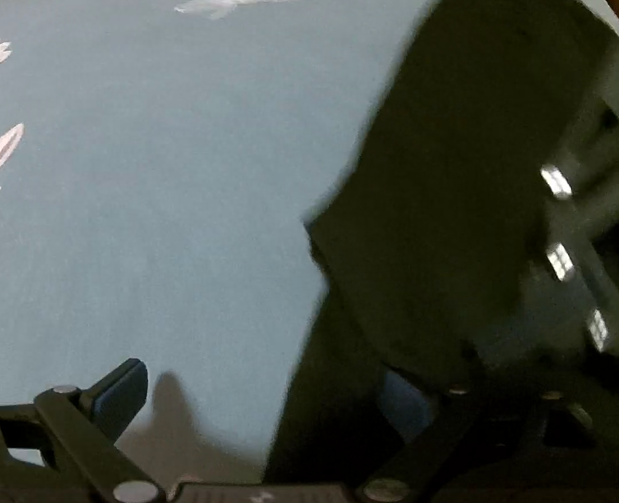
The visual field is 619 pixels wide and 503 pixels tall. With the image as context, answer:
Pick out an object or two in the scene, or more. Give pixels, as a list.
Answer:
- dark garment (449, 222)

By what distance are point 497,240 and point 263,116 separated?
153 millimetres

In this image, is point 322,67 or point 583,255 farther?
point 322,67

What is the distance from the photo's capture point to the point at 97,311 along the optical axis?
0.589 ft

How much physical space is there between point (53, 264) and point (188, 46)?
213 mm

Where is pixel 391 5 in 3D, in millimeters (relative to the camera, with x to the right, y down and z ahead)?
(81, -227, 345)

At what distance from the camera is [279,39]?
1.011ft

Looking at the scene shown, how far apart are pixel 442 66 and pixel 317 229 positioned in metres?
0.15

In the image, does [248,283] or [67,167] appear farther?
[67,167]

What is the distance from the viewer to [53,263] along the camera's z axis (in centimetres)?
19.5

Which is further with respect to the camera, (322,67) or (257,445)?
(322,67)

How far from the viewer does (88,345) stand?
170mm

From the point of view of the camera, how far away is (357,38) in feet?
1.01

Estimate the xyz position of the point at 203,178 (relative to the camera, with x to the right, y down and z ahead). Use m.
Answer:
(-0.057, -0.040, 0.224)

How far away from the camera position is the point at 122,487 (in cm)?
5.5

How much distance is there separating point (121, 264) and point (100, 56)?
0.775ft

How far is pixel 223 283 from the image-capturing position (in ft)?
0.61

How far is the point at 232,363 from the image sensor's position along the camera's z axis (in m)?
0.17
